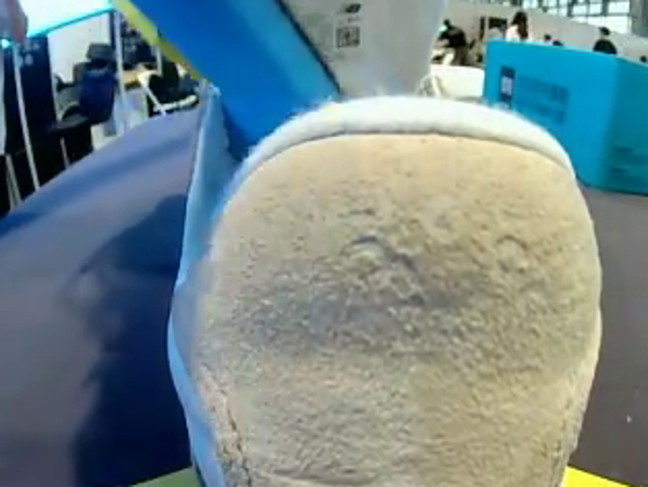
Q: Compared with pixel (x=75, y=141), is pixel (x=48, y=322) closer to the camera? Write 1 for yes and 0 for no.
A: 1
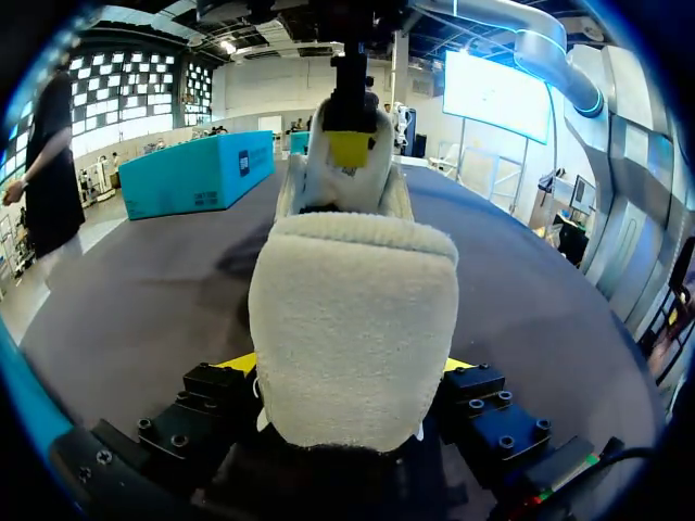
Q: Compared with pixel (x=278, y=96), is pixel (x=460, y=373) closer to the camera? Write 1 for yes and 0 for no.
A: 1
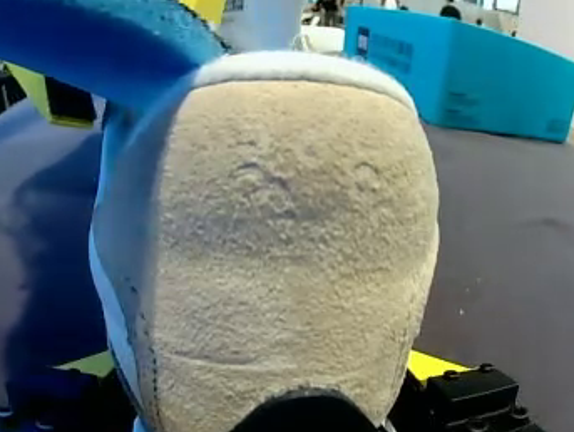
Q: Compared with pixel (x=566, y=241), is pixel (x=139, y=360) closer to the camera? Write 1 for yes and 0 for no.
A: 1
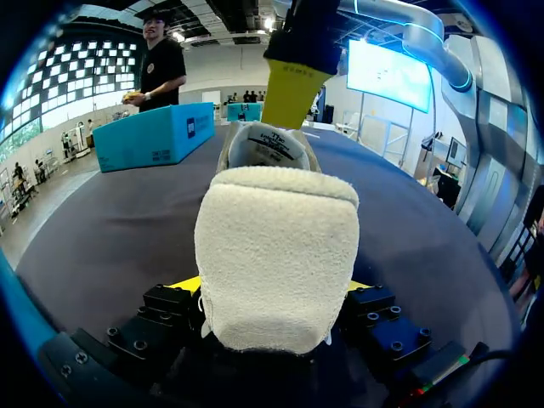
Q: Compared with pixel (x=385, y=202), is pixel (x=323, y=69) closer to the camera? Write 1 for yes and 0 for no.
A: 1
